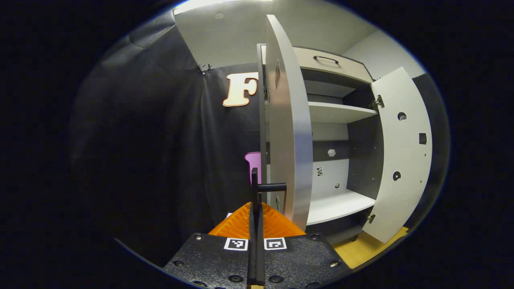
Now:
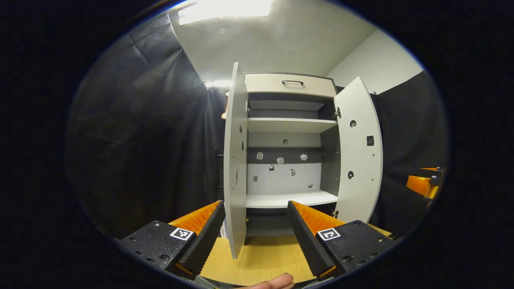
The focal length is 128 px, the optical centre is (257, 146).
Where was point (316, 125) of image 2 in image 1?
[353, 113]
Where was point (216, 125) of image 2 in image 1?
[216, 115]
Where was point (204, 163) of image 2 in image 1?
[204, 164]
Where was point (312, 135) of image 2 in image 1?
[339, 126]
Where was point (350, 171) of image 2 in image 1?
[396, 172]
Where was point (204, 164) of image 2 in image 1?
[205, 165]
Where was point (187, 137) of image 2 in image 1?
[180, 132]
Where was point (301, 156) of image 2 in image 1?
[329, 152]
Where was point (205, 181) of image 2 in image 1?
[208, 187]
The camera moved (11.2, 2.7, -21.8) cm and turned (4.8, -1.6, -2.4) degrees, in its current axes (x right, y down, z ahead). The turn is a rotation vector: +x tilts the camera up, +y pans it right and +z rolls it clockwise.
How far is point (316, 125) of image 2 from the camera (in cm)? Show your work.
Match in image 1: (353, 113)
Lens distortion: too large to triangulate
Depth by eye ≈ 64.8 cm
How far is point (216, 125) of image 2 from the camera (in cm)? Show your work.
Match in image 1: (216, 115)
Lens distortion: too large to triangulate
Depth by eye ≈ 104.8 cm
